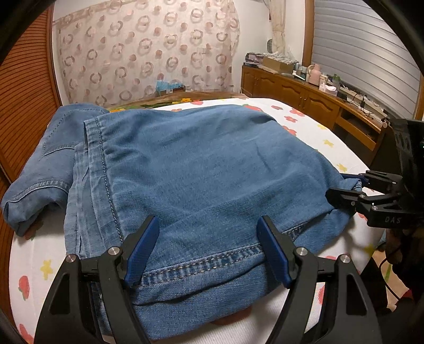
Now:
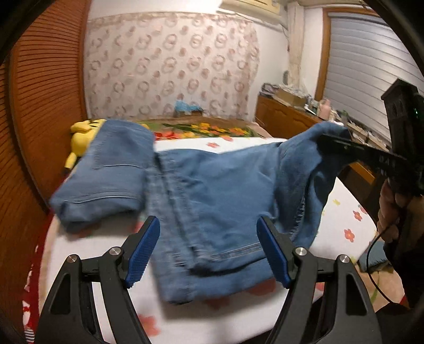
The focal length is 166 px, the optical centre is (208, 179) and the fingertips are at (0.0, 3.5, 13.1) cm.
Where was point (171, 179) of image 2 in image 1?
[95, 152]
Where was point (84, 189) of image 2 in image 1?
[22, 185]
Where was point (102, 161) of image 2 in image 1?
[46, 150]
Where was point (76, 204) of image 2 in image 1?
[15, 203]
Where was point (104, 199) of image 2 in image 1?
[33, 191]
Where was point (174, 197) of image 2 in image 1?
[96, 176]
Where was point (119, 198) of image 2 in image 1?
[45, 189]
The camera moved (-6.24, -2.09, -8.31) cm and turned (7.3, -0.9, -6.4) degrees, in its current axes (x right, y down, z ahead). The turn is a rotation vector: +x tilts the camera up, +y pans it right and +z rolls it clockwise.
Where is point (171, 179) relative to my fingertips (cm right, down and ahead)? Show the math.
Same point in image 1: (95, 152)
Lens distortion: too large to triangulate
Depth by eye ≈ 23.4 cm
Right of the camera = (x - centre x) * depth / focal length = (171 - 208) * 23.4 / 166 = -5.2 cm
Down from the camera = (y - centre y) * depth / focal length = (179 - 179) * 23.4 / 166 = 0.0 cm
Offset = (right, down, depth) - fingertips = (-5.2, 0.0, 23.4) - (0.0, 3.5, 13.1) = (-5.2, -3.5, 10.3) cm
If I closed now, would that point be between the fingertips? no
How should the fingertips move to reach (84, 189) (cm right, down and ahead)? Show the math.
Same point in image 1: (22, 185)
Lens distortion: too large to triangulate
Depth by eye ≈ 20.1 cm
Right of the camera ≈ -18.9 cm
Down from the camera ≈ 1.5 cm
Offset = (right, down, depth) - fingertips = (-18.9, 1.5, 20.1) - (0.0, 3.5, 13.1) = (-18.9, -2.0, 7.0) cm
If I closed now, would that point be between the fingertips? no
